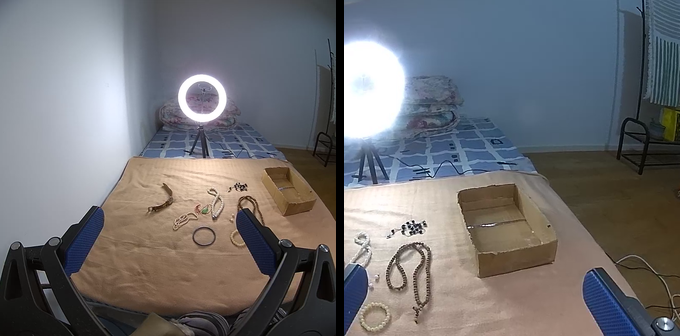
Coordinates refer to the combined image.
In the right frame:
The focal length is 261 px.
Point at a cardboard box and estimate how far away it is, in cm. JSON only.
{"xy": [507, 230], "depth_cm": 61.1}
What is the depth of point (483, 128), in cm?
160.0
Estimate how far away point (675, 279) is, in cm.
77.8
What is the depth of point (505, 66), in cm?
176.1
